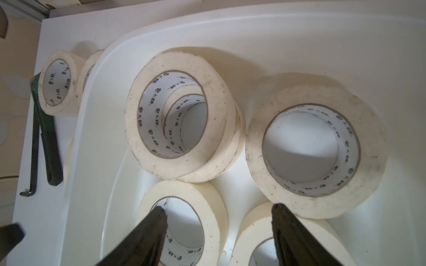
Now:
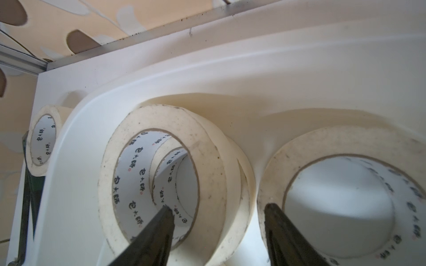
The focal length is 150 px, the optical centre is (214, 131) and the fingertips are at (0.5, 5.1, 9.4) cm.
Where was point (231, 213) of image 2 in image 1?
[228, 134]
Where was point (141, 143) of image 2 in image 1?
[161, 84]
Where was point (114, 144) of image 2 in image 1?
[139, 81]
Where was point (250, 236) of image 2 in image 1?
[235, 168]
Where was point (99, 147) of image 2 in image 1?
[124, 86]
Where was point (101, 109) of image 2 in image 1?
[127, 53]
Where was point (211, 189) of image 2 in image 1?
[216, 113]
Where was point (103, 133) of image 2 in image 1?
[126, 76]
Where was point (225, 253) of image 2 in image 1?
[218, 170]
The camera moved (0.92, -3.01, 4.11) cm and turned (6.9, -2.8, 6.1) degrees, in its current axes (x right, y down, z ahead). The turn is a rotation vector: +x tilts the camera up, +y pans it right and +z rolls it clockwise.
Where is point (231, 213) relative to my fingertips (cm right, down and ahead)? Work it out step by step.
Match in image 1: (228, 134)
Lens distortion: small, but non-square pixels can throw off triangulation
Depth by eye ~ 9.2 cm
Right of the camera ~ 1.0 cm
Down from the camera ~ 4.7 cm
From the fingertips = (right, down, depth) - fingertips = (1.0, 4.7, 9.2) - (0.5, 5.1, 9.4) = (0.5, -0.4, -0.2) cm
Would the fingertips close on that exact spot? yes
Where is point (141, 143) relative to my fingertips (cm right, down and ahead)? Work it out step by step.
Match in image 1: (161, 84)
Lens distortion: small, but non-square pixels can throw off triangulation
Depth by eye ~ 12.2 cm
Right of the camera = (x - centre x) * depth / focal length = (141 - 214) * 12.2 / 150 = -5.9 cm
Down from the camera = (y - centre y) * depth / focal length = (143 - 131) * 12.2 / 150 = 1.0 cm
From the fingertips = (right, down, depth) - fingertips = (-5.9, 1.0, 12.2) - (0.5, 5.1, 9.4) = (-6.4, -4.1, 2.8) cm
Would the fingertips close on that exact spot? no
